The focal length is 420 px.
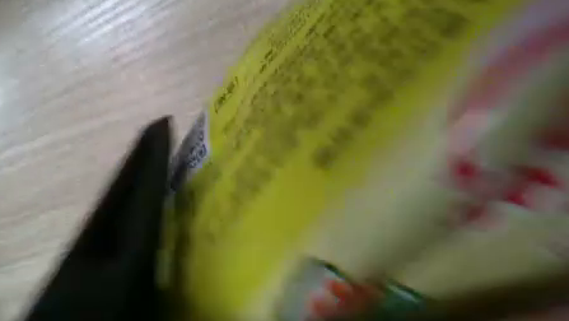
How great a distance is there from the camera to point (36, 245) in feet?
0.871

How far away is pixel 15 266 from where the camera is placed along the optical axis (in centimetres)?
27.5

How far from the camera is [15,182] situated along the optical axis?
250mm

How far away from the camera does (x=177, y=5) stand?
0.201m

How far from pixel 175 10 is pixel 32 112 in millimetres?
109

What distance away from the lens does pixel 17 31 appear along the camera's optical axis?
0.214 metres

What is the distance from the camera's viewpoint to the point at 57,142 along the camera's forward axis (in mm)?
236

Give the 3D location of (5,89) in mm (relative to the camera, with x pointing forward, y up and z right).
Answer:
(228, 42, -164)

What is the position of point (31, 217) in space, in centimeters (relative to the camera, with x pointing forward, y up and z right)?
(25.8, -3.7, -16.7)

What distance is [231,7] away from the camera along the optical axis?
19.9cm

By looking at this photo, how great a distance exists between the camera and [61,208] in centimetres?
25.3

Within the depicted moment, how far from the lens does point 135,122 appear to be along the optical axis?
22.7cm

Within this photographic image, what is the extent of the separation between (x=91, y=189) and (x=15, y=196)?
57 millimetres

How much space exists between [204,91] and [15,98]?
117 mm

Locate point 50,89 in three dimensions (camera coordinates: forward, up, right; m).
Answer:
(0.225, 0.041, -0.135)
